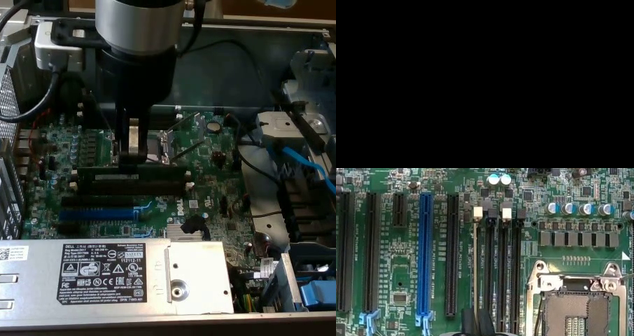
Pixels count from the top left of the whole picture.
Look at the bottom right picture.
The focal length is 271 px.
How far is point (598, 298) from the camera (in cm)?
20.5
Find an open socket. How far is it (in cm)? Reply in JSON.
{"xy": [576, 318], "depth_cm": 20.4}
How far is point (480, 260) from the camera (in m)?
0.207
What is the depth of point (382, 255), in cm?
21.0
